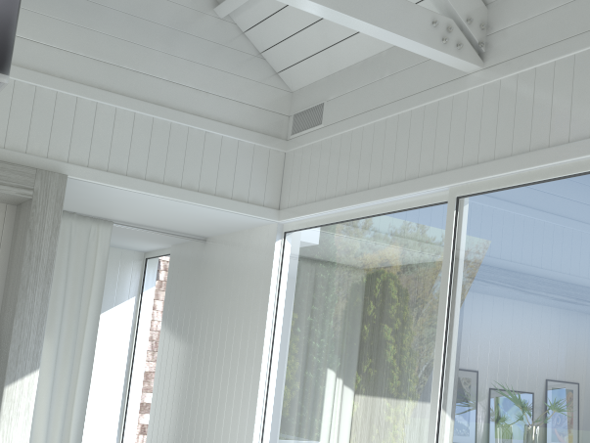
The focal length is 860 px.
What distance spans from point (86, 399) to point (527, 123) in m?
4.52

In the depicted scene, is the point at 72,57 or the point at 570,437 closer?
the point at 570,437

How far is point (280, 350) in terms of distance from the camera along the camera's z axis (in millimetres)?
6535

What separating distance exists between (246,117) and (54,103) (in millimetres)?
1427

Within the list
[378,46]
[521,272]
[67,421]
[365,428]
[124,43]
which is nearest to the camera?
[521,272]

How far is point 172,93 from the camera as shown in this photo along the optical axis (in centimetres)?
647

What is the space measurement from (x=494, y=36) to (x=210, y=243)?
3.72 meters

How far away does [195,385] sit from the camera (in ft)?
24.9

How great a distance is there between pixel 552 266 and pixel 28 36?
381 centimetres

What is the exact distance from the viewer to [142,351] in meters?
9.36

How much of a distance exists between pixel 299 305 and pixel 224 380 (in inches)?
45.5

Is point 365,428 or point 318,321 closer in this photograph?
point 365,428

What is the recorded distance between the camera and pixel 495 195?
15.4 feet

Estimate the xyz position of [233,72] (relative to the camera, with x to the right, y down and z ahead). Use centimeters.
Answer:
(-46, -113, 674)

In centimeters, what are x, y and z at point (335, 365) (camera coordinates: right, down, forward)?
(27, 98, 584)

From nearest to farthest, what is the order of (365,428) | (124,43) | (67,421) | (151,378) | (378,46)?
1. (365,428)
2. (378,46)
3. (124,43)
4. (67,421)
5. (151,378)

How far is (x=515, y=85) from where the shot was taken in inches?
184

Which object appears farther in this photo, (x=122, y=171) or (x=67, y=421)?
(x=67, y=421)

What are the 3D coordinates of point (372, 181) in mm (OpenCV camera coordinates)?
(515, -265, 5733)

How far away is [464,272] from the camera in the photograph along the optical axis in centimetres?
479

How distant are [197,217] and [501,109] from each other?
301cm

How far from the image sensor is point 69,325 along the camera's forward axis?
23.7 ft

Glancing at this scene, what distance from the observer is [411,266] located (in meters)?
5.30
